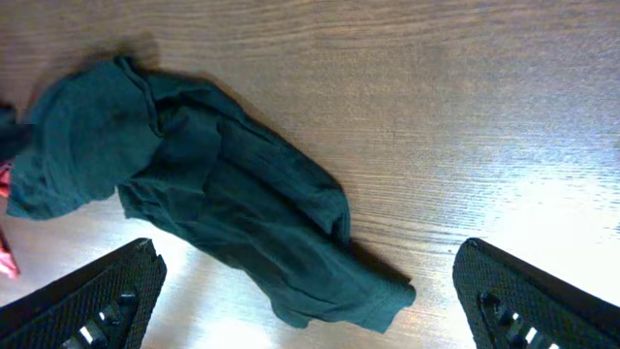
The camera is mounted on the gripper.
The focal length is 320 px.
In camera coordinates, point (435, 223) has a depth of 26.0 cm.
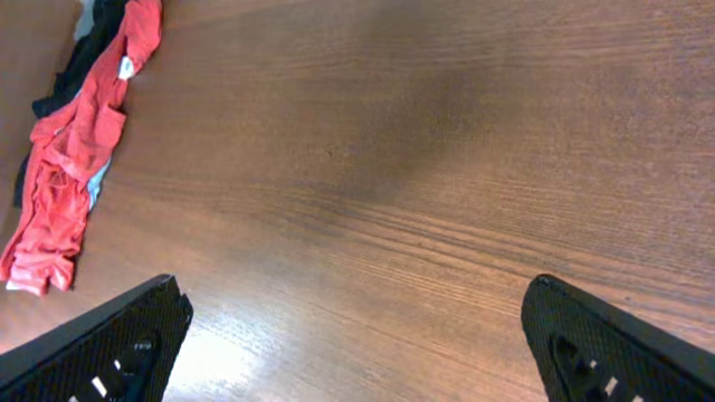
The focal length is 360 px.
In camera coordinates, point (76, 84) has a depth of 61.5 cm.
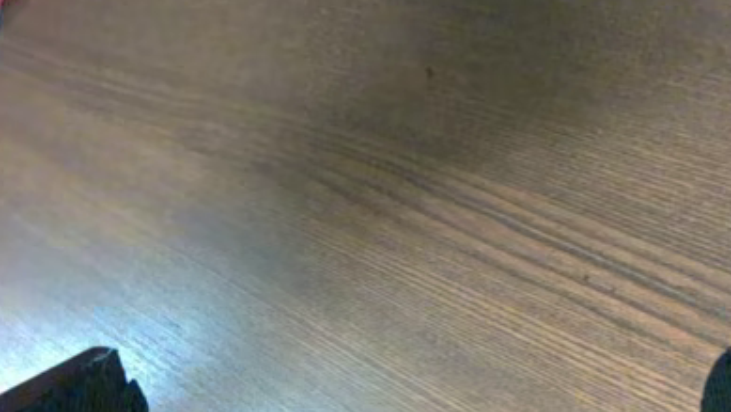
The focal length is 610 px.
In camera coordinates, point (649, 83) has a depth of 26.1 cm.
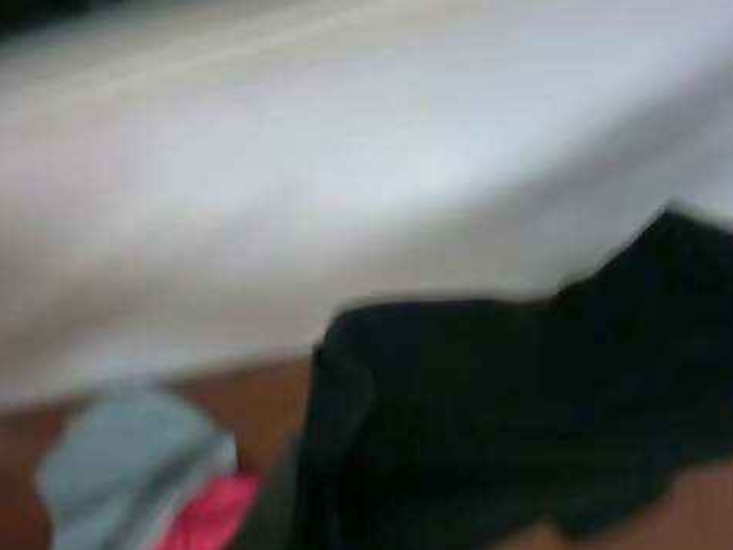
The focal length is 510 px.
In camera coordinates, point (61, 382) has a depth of 57.7 cm.
